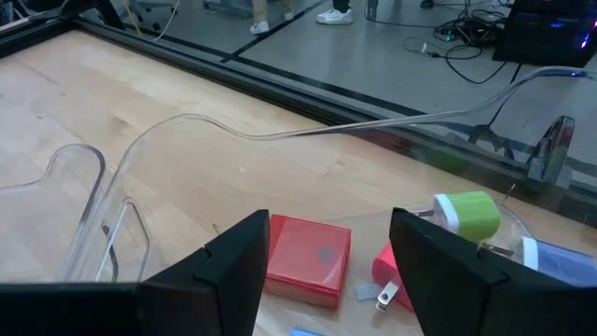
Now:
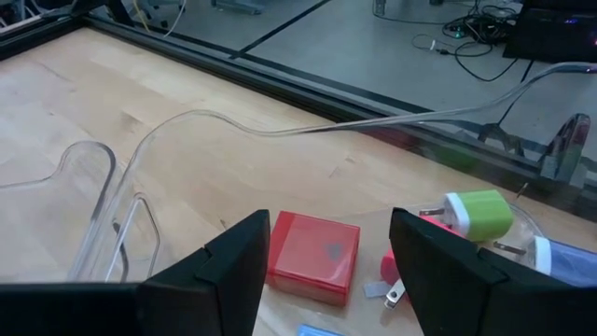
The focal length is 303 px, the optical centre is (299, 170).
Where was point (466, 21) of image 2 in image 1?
[457, 24]
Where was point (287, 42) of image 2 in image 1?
[280, 45]
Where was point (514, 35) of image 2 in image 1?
[503, 39]
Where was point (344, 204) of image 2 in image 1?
[336, 207]
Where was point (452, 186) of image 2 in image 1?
[443, 188]
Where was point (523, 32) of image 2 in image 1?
[512, 35]
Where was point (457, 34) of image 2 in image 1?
[448, 37]
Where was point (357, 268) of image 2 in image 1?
[349, 270]
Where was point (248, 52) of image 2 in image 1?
[241, 55]
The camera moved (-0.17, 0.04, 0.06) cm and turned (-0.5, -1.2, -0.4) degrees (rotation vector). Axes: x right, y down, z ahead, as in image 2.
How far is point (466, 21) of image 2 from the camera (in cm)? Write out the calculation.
Same point in image 1: (457, 24)
Lens distortion: small
With the camera's turn undone = (457, 24) rotated by (0.5, 1.2, 0.4) degrees = (467, 20)
Parallax in x = 467 - 466 = 1 px, too small to triangulate
Estimated depth ≈ 209.2 cm
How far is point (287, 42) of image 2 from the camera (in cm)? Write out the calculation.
Same point in image 1: (280, 45)
Lens distortion: small
With the camera's turn undone = (280, 45) rotated by (0.5, 1.2, 0.4) degrees = (287, 42)
Parallax in x = 287 - 287 = 0 px, too small to triangulate
Estimated depth ≈ 229.8 cm
